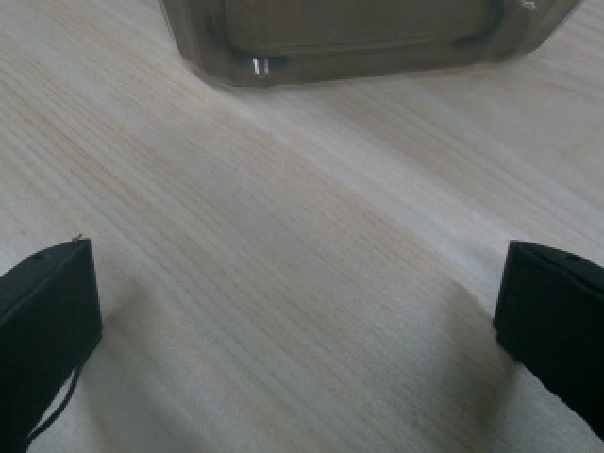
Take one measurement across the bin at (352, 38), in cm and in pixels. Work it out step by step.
True size ≈ 12.5 cm
Edges: (176, 43), (542, 43)
Apparent size = 542 - 176 = 366 px
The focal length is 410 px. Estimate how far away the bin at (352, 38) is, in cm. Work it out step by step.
Depth = focal length · true size / apparent size = 410 · 12.5 / 366 = 14.0 cm
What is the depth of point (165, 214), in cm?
11.2
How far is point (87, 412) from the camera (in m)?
0.090
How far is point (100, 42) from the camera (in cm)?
14.2
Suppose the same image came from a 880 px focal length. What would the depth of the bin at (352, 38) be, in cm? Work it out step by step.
Depth = focal length · true size / apparent size = 880 · 12.5 / 366 = 30.1 cm
